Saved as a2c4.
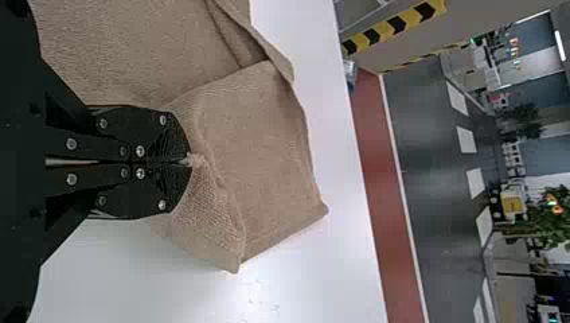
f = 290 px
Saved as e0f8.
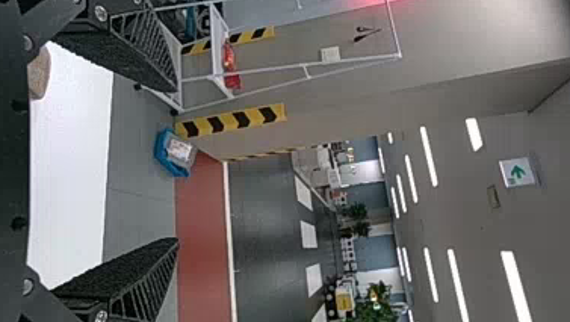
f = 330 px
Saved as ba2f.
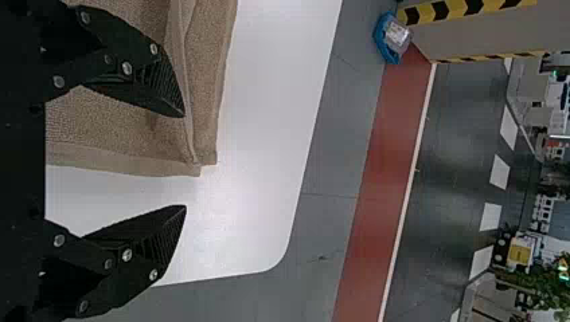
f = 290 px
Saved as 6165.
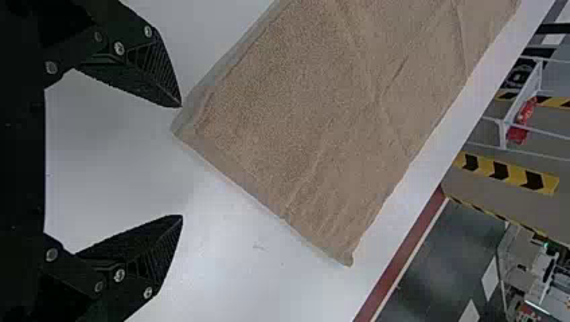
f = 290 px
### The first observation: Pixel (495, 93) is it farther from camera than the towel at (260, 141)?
Yes

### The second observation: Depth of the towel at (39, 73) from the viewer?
The towel at (39, 73) appears at a camera distance of 1.3 feet.

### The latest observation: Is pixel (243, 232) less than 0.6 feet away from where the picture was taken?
No

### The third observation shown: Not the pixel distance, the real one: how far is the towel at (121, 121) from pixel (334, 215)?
The estimated distance from pixel (334, 215) to the towel at (121, 121) is 5.9 feet.

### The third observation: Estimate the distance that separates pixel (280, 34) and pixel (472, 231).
Measured in 3D, the distance from pixel (280, 34) to pixel (472, 231) is 19.3 feet.

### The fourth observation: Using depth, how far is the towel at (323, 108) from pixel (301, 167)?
The towel at (323, 108) and pixel (301, 167) sit about 0.2 feet from each other.

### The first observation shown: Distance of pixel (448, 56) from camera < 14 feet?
No

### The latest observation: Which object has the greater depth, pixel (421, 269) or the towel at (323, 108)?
Depth comparison of pixel (421, 269) and the towel at (323, 108): the farther is pixel (421, 269).

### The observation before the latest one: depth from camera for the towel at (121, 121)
The distance from the camera to the towel at (121, 121) is 0.8 feet.

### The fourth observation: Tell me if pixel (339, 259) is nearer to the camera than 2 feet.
Yes

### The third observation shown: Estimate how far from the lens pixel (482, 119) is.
The camera is separated from pixel (482, 119) by 14.6 feet.

